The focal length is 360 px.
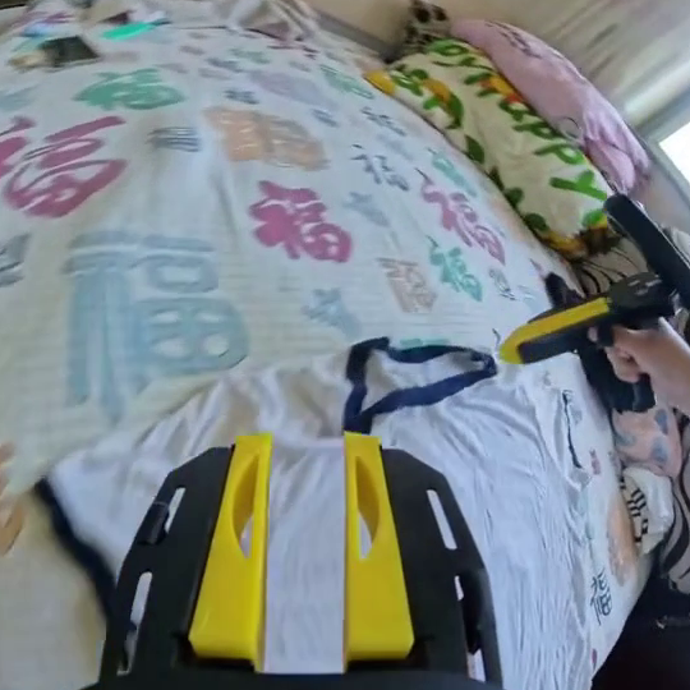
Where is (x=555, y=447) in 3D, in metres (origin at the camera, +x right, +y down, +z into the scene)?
(0.299, 0.128, 0.445)

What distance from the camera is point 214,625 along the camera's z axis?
0.050 meters

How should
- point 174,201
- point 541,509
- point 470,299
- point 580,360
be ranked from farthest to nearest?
point 580,360, point 470,299, point 541,509, point 174,201

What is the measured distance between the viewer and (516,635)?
0.264 m

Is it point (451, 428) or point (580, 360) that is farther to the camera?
point (580, 360)

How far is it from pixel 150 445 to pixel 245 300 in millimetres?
143

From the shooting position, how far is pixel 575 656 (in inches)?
11.76

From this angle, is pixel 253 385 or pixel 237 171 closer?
pixel 253 385

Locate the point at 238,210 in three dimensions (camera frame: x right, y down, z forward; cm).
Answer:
(-10.2, -13.8, 34.3)

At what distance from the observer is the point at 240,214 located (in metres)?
0.341

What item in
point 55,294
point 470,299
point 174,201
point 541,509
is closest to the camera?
point 55,294

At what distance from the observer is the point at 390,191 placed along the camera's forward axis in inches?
20.68

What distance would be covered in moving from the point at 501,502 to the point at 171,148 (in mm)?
510

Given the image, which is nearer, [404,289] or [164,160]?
[164,160]

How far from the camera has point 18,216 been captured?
0.224m

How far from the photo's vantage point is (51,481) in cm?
14.8

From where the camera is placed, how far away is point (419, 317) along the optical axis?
399mm

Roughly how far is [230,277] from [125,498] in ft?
0.635

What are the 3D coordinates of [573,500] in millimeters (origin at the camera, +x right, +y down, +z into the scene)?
(332, 199, 422)

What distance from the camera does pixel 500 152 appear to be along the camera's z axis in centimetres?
91.1

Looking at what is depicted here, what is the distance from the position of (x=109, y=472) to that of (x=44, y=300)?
5.22 inches

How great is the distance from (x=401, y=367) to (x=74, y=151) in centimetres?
41.0

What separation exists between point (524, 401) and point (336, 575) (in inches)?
13.48
